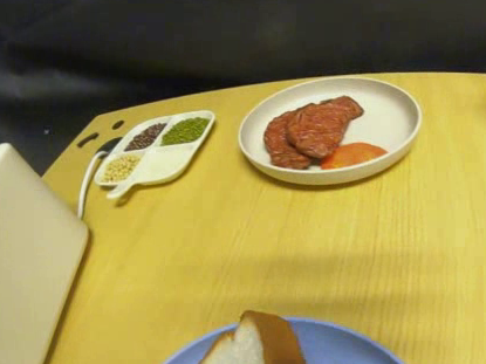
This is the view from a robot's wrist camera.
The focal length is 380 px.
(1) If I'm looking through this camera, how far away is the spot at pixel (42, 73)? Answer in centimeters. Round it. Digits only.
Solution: 72
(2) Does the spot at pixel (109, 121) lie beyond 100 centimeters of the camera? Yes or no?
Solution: No.
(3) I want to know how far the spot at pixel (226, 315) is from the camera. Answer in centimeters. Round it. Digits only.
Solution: 27
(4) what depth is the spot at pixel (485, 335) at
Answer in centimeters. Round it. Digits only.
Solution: 19
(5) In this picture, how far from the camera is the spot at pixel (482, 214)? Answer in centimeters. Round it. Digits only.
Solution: 27
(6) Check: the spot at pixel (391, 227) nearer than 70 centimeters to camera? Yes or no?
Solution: Yes.
